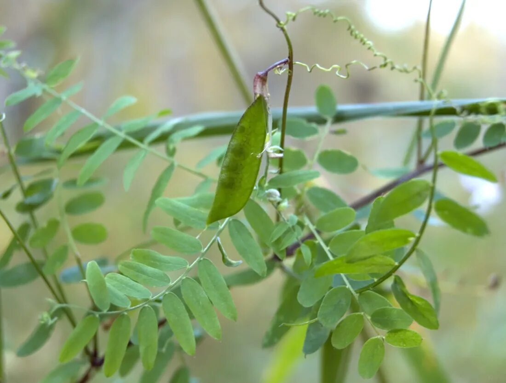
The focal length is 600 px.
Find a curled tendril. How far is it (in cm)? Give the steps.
Pixel: (356, 37)
Opposite edges: (284, 20), (428, 86)
Apparent size = √((428 - 284)² + (86 - 20)²) = 158 px
Actual size ≈ 3.1 cm
Depth = focal length · actual size / apparent size = 600 · 3.1 / 158 = 11.8 cm
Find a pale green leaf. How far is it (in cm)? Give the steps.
Pixel: (157, 192)
Opposite edges: (142, 228), (172, 162)
Apparent size = √((172 - 142)² + (228 - 162)²) = 72 px
Actual size ≈ 1.6 cm
Depth = focal length · actual size / apparent size = 600 · 1.6 / 72 = 13.3 cm
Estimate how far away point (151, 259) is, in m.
0.108
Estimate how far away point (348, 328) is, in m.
0.102
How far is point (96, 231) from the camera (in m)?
0.146
